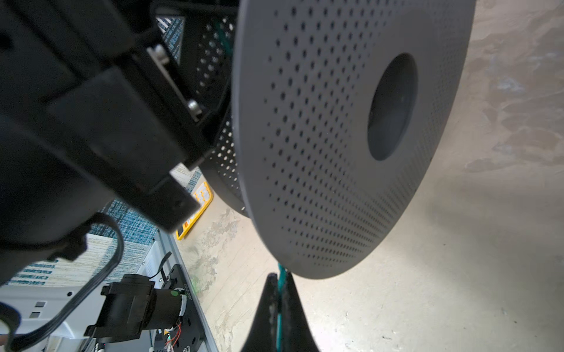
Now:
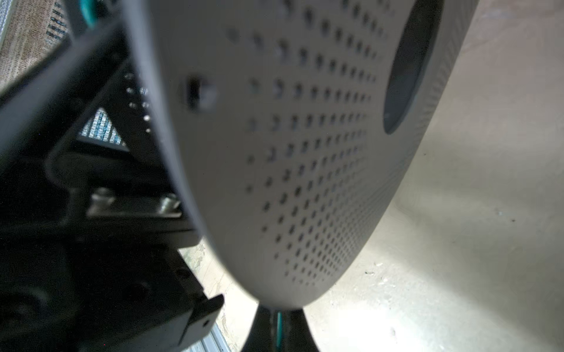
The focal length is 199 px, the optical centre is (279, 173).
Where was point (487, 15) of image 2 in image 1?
[508, 147]
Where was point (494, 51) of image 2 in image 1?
[512, 178]
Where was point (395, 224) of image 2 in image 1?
[418, 300]
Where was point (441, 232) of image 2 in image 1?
[459, 318]
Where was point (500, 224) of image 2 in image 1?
[512, 324]
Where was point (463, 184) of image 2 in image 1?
[481, 281]
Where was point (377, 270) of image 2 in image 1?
[398, 338]
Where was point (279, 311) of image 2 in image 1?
on the gripper
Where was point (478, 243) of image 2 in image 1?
[492, 336]
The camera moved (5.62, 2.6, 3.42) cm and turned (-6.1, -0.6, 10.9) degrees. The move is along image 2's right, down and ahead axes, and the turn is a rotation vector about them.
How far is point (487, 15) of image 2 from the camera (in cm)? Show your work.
In image 1: (508, 147)
Lens distortion: small, but non-square pixels can throw off triangulation
Estimated depth ≈ 14.7 cm
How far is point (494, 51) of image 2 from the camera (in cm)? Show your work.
In image 1: (512, 178)
Lens distortion: small, but non-square pixels can throw off triangulation
Estimated depth ≈ 14.1 cm
